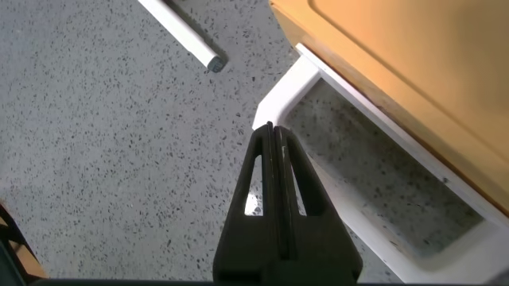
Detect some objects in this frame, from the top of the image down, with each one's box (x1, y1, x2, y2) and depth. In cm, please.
1. orange wooden cabinet: [270, 0, 509, 214]; 10.2 cm
2. white marker: [138, 0, 224, 72]; 21.9 cm

